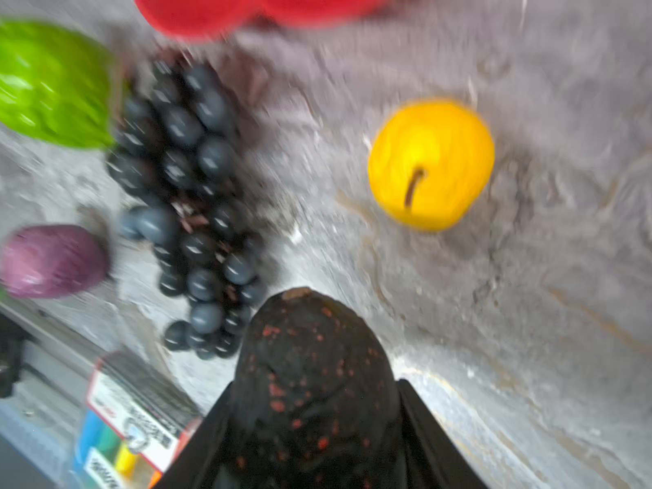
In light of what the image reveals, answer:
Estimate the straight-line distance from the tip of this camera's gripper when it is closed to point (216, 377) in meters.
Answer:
0.137

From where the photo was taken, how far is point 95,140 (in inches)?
7.37

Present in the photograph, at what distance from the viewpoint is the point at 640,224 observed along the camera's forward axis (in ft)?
0.416

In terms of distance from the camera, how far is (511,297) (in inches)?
5.63

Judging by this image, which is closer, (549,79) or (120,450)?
(549,79)

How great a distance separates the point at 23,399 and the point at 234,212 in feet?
1.107

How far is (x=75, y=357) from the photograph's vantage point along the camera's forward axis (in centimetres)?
24.5

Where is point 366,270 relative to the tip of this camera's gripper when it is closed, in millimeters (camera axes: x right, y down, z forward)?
(28, -34, 68)

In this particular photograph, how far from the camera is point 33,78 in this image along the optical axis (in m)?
0.149

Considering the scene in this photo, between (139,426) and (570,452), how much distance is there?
269 millimetres

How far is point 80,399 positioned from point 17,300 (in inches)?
4.59

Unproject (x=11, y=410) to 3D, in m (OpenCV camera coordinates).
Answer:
(-0.334, 0.166, 0.280)

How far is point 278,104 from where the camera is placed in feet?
0.557

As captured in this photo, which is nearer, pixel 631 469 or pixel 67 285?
pixel 631 469

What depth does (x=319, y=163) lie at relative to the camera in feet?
0.543

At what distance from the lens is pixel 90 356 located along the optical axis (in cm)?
23.9

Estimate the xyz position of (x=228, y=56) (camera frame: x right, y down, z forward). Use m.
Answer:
(-0.065, -0.117, 0.177)

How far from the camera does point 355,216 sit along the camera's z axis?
16.2cm

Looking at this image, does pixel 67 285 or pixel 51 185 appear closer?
pixel 67 285

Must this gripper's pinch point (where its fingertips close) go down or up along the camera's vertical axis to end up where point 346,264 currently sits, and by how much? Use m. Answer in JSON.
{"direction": "up", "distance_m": 0.037}

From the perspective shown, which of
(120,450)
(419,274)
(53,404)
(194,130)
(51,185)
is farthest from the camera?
(53,404)

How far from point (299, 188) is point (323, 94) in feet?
0.177

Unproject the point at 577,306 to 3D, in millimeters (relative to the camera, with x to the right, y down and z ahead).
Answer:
(119, 27, 136)

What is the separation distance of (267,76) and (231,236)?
9.9 cm

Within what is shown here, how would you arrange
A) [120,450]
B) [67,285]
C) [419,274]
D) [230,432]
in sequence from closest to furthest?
[230,432] → [419,274] → [67,285] → [120,450]

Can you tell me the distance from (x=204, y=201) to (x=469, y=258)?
0.147m

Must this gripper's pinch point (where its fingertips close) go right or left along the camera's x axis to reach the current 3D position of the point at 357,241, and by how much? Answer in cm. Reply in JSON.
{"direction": "right", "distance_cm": 2.3}
